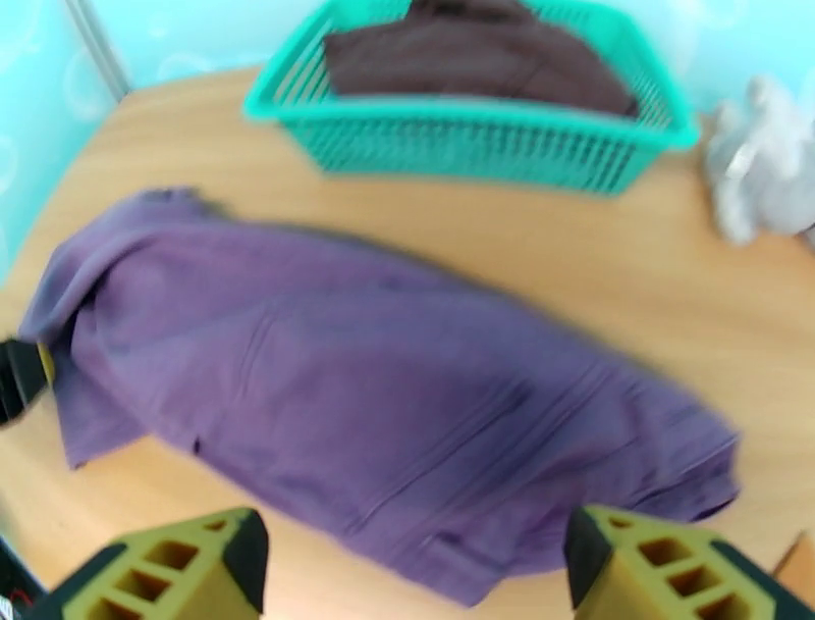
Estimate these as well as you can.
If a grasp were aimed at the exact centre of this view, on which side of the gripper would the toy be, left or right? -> right
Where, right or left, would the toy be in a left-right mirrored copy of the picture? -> left
